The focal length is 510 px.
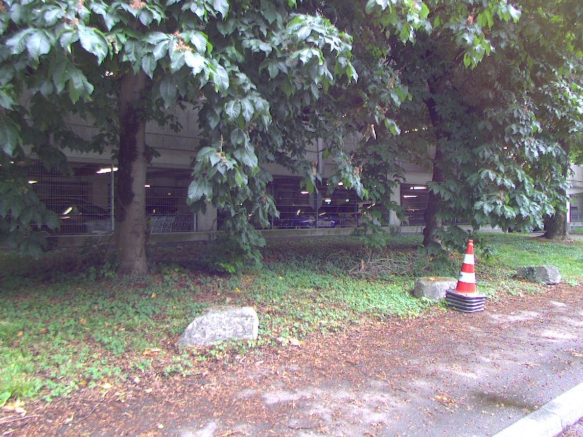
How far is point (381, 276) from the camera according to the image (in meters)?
9.01

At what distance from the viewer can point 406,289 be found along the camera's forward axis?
8028 millimetres

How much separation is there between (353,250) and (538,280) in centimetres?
386

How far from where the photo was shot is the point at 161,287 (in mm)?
6483

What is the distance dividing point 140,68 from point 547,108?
822cm

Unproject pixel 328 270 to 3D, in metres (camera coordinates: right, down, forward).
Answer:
(0.67, 0.92, 9.29)

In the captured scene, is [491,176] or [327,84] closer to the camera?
[327,84]

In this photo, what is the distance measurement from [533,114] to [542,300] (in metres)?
3.65

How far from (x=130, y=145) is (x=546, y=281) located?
7760 millimetres

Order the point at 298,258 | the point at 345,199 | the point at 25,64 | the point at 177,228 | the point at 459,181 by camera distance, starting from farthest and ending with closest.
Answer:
the point at 345,199, the point at 177,228, the point at 298,258, the point at 459,181, the point at 25,64

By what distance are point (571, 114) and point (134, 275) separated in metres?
7.84

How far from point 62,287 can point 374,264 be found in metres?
5.91

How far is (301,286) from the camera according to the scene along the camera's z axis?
7.65 m

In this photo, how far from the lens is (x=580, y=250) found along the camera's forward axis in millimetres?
14988

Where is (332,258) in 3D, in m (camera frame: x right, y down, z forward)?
(0.85, 0.80, 10.71)

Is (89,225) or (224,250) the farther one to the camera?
(89,225)

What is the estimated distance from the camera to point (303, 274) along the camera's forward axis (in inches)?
329

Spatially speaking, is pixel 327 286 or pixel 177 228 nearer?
pixel 327 286

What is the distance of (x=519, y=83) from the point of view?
9145mm

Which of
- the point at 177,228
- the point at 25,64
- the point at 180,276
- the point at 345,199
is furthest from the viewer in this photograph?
the point at 345,199

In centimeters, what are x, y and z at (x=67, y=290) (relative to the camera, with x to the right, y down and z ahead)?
(-269, 83, 599)

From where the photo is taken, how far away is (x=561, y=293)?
340 inches

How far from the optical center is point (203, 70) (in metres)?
3.20
